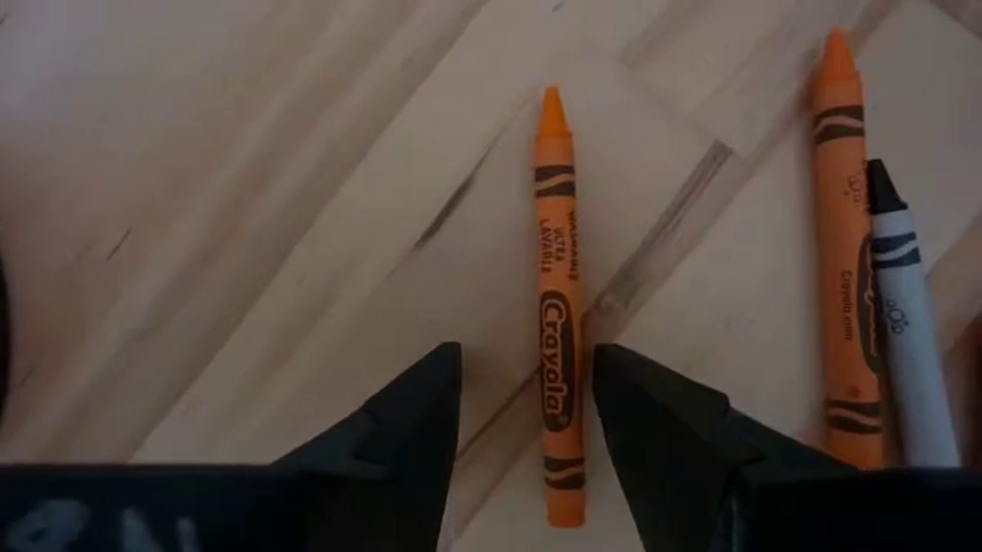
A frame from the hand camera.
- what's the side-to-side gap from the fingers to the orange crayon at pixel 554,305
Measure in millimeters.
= right 2
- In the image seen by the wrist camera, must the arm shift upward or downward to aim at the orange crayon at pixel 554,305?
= up
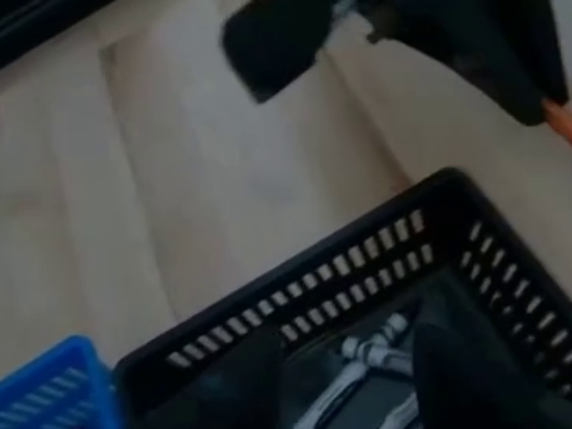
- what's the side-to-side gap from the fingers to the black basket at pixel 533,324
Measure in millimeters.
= right 71
